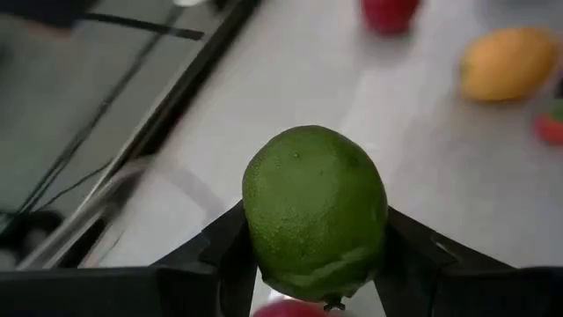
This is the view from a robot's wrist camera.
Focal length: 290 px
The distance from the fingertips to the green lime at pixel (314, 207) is 1.4 in.
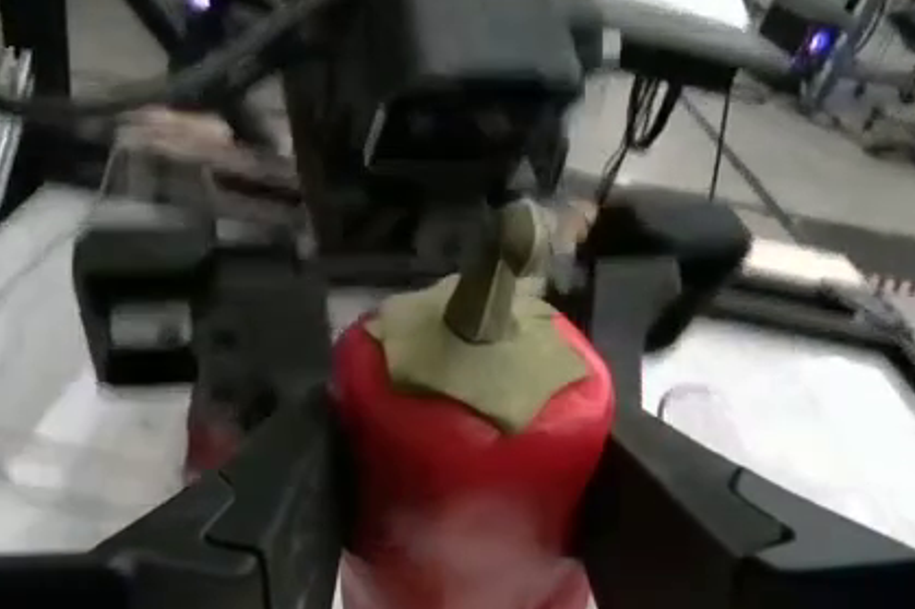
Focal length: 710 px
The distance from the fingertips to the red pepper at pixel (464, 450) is 1.1 in.
